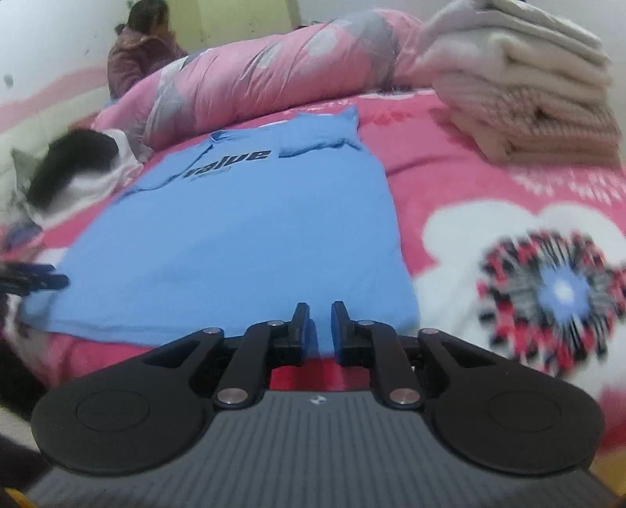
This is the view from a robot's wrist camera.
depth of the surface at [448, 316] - 14.3cm
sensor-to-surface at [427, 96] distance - 66.1cm
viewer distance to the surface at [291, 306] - 16.2cm
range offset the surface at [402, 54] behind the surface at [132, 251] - 43.4cm
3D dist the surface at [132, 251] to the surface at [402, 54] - 84.9cm
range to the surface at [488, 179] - 26.7cm
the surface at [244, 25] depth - 178.7cm
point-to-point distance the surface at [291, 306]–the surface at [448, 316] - 8.7cm
